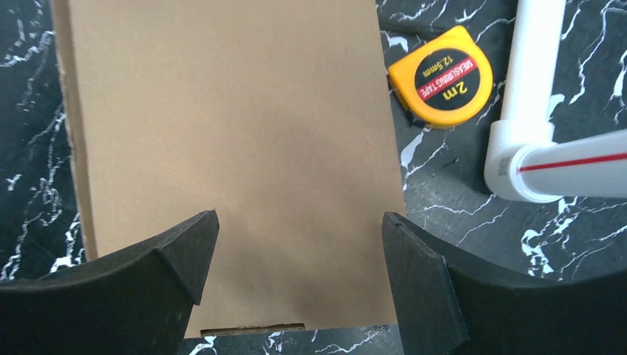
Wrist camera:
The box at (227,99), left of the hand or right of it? left
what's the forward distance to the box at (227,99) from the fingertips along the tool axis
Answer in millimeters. 68 mm
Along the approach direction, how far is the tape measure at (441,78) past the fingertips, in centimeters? 9.8 cm
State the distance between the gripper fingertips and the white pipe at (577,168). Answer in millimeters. 118 mm
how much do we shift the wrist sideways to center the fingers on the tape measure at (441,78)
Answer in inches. right by 3.5 in
